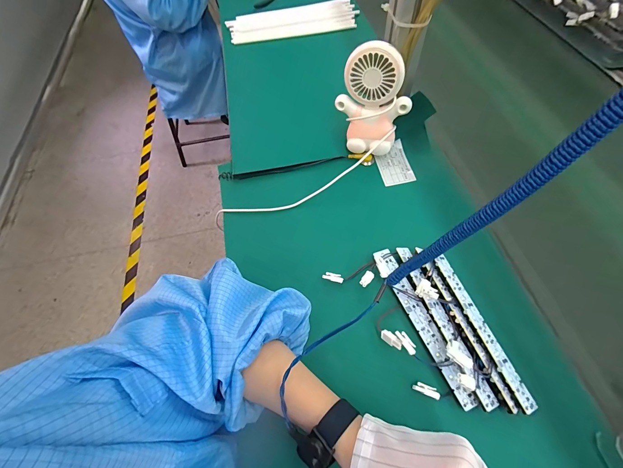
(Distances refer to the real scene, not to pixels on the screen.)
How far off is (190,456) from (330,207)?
1.036 feet

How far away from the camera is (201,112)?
1249 mm

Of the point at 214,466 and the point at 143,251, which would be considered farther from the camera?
the point at 143,251

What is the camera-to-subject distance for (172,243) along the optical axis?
133.8 cm

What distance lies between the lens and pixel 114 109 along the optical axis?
5.979 feet

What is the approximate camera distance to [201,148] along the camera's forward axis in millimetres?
1538

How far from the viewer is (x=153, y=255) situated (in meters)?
1.317

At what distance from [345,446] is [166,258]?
1300 mm

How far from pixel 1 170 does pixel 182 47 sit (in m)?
1.400

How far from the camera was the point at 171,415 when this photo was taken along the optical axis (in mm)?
227

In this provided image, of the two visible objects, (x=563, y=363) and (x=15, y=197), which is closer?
(x=563, y=363)

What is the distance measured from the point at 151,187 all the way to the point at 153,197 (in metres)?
0.074

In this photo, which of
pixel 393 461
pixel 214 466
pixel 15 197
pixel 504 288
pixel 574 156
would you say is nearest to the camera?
pixel 574 156

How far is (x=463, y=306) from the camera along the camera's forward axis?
33.5 cm

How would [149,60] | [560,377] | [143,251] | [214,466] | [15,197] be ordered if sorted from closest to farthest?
[214,466] → [560,377] → [149,60] → [143,251] → [15,197]

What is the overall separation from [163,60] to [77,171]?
40.50 inches

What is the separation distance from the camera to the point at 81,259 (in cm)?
130.9

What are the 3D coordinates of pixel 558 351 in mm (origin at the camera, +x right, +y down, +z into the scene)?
(275, 131, 317)

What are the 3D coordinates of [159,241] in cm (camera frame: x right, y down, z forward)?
(-71.3, 3.5, 133.2)

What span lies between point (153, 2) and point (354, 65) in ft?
2.629

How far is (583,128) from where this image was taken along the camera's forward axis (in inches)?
4.58

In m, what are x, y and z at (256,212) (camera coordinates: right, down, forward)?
(-0.083, -0.033, 0.428)

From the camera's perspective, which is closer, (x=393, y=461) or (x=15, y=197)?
(x=393, y=461)
